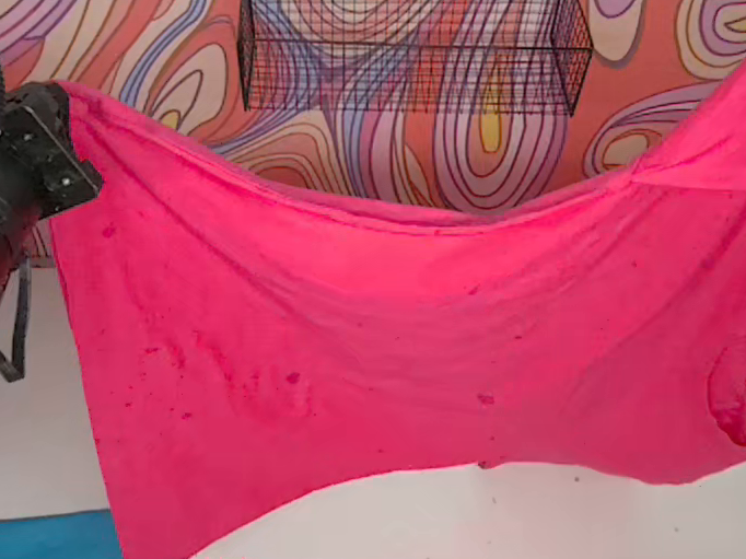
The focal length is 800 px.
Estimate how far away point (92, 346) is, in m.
0.62
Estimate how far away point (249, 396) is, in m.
0.75
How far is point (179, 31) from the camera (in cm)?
100.8
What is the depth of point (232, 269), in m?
0.65
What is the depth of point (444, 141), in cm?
114.1
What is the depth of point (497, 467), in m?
0.99
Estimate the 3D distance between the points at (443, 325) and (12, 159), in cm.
36.2
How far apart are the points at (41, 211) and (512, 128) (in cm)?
80.0
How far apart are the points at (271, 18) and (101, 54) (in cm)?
22.6
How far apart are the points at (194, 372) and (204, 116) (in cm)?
53.4
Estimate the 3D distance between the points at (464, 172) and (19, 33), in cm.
62.0
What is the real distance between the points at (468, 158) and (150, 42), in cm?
46.2
